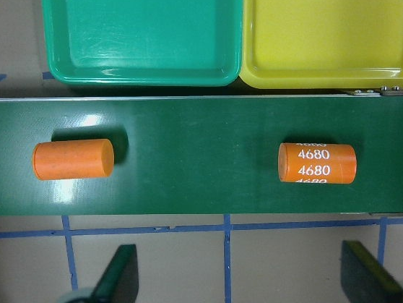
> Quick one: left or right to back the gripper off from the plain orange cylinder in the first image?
right
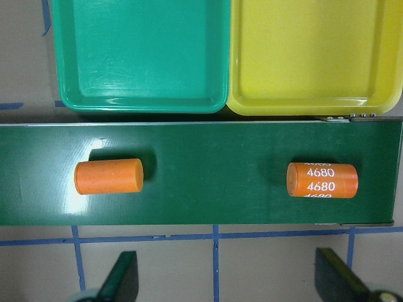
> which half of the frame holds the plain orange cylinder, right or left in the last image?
left
